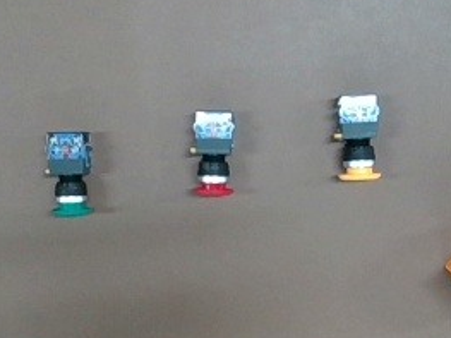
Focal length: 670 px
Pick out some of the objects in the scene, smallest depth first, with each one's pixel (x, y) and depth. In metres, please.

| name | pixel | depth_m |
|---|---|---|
| small toy figure | [357, 115] | 0.598 |
| small toy figure | [213, 131] | 0.606 |
| small toy figure | [69, 155] | 0.609 |

